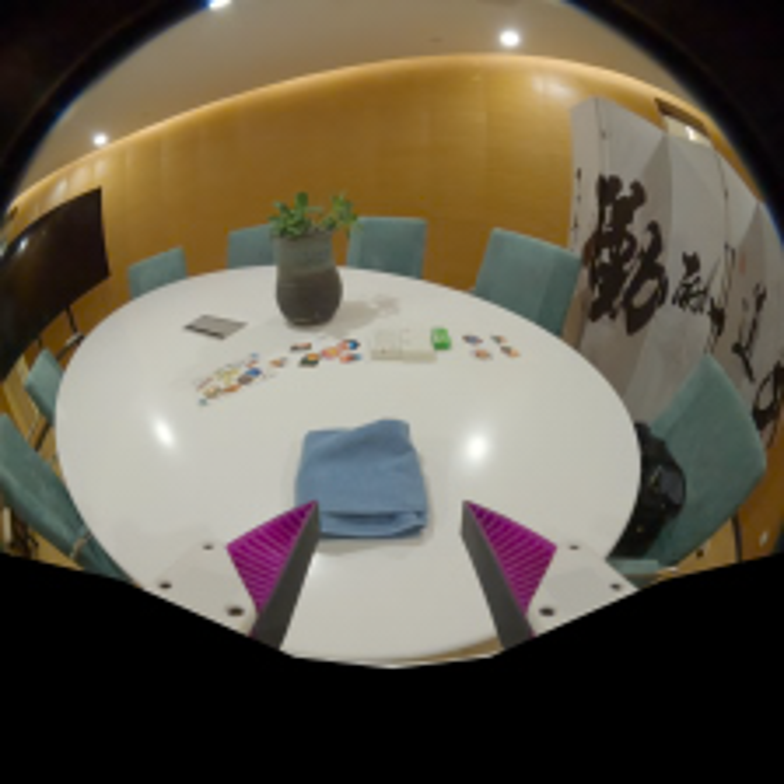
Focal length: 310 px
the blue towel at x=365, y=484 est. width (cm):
17.5
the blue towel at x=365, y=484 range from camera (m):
0.413
